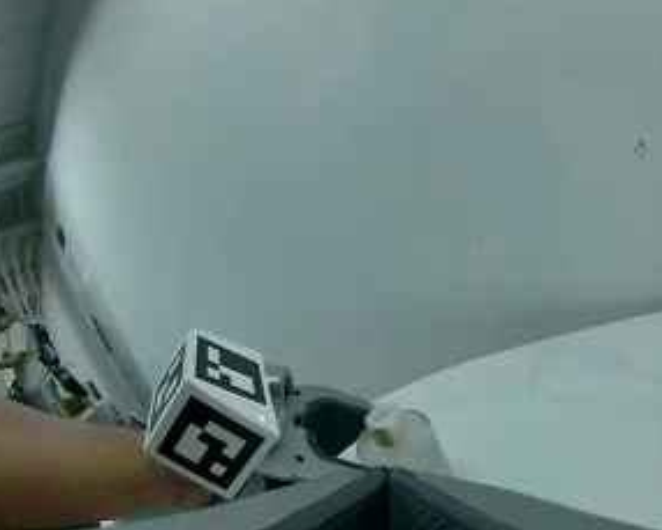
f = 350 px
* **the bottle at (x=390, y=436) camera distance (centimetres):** 26
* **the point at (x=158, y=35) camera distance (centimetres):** 84
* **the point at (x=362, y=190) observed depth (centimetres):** 59
